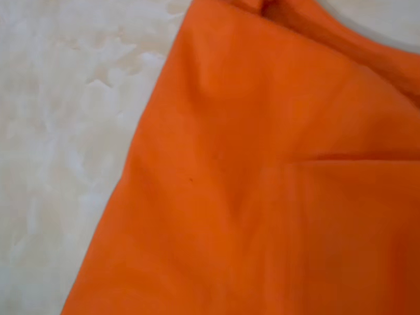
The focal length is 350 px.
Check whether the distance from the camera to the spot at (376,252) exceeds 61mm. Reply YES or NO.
YES.
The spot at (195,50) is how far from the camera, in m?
0.180m.
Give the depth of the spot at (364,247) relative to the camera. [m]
0.127m.
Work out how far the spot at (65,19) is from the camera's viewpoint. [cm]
25.2cm.
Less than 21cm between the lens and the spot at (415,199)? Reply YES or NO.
YES.
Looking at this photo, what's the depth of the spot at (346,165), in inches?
5.4in.
